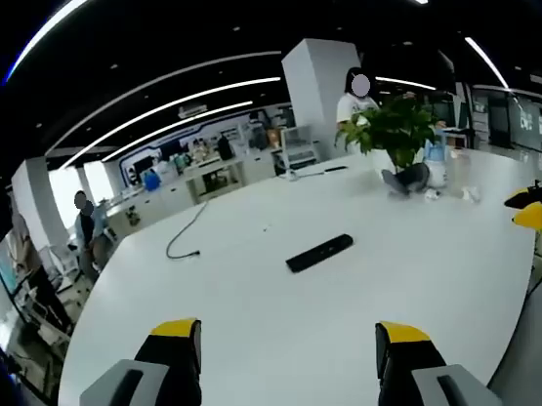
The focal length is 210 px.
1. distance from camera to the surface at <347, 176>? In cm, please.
87
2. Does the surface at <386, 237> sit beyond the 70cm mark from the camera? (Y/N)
N.
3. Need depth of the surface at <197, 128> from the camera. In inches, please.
195
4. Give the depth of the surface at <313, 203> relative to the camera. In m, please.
0.68
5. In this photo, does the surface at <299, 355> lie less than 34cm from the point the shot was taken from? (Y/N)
Y.
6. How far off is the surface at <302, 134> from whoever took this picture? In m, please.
3.04
